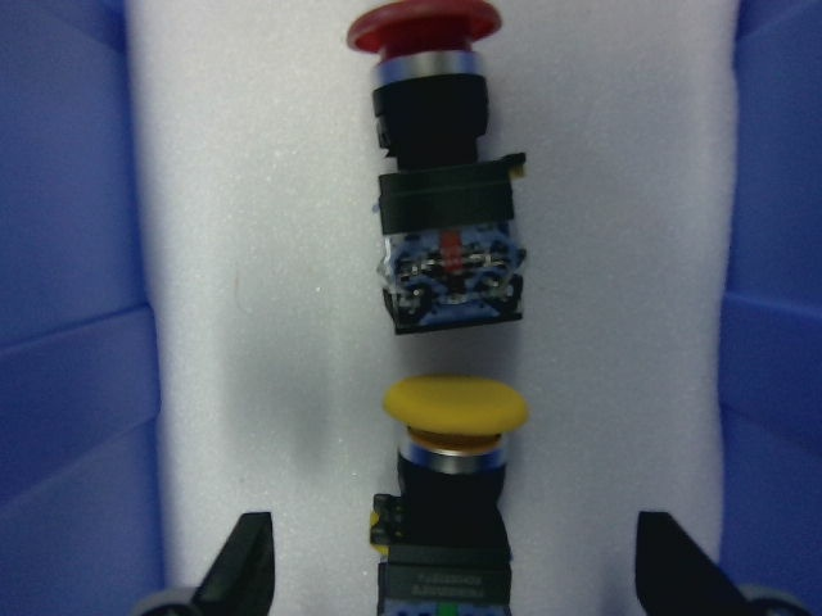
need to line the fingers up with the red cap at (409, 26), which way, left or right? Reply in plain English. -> Left.
